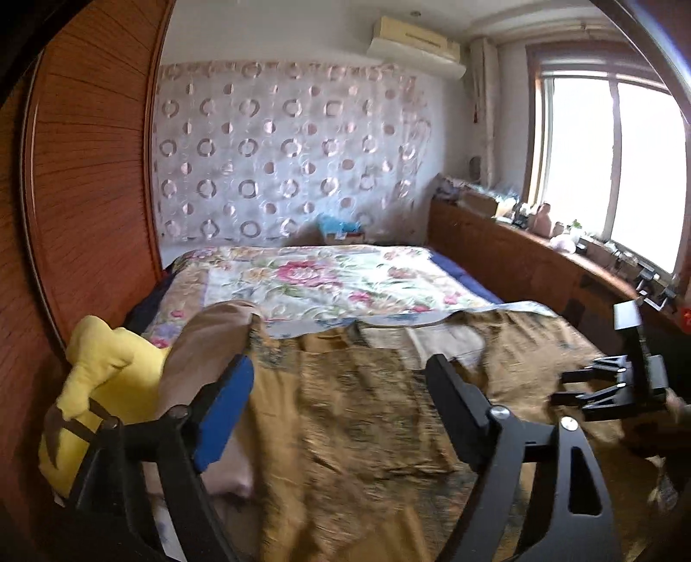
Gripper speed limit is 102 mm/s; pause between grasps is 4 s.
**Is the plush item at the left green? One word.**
Yellow.

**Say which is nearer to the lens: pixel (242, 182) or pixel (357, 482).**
Pixel (357, 482)

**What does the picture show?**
A bedroom with a floral-covered bed, brown patterned cloth in front, a yellow plush item at the left, a bright window at the right, and dark gripper jaws in the foreground.

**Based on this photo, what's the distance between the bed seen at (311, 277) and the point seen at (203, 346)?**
Approximately 3.0 ft

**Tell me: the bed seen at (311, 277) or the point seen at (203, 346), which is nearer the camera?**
The point seen at (203, 346)

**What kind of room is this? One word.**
Bedroom.

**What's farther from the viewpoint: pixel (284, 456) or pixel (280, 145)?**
Pixel (280, 145)

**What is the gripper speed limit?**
102 mm/s.

